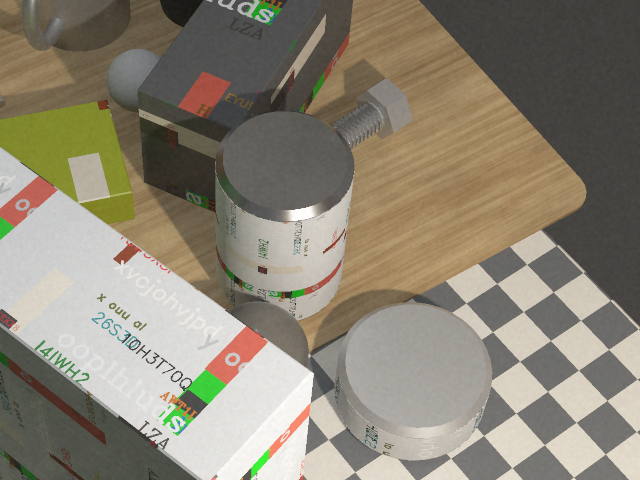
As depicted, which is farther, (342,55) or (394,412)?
(342,55)

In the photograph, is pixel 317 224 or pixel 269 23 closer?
pixel 317 224

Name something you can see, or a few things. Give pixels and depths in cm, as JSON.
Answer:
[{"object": "can", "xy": [412, 380], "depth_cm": 78.0}]

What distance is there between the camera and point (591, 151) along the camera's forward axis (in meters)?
2.031

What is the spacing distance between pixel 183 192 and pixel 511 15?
1.386 meters

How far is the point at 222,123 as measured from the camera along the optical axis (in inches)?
31.54

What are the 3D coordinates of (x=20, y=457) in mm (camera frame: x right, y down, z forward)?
(-120, 87, 577)

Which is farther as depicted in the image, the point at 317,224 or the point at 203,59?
the point at 203,59

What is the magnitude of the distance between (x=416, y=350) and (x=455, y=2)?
1.460 metres

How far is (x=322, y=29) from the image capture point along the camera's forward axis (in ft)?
2.894

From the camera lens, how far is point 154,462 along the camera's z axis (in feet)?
1.550

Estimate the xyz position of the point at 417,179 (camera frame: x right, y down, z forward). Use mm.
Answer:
(61, -38, 898)

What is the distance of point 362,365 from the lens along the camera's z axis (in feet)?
2.570

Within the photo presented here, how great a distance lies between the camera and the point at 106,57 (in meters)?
0.940

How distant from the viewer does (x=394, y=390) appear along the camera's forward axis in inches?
30.53

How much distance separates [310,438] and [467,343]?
10.1 centimetres

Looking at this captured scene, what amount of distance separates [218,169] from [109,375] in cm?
29.6

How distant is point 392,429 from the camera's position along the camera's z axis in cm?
76.5
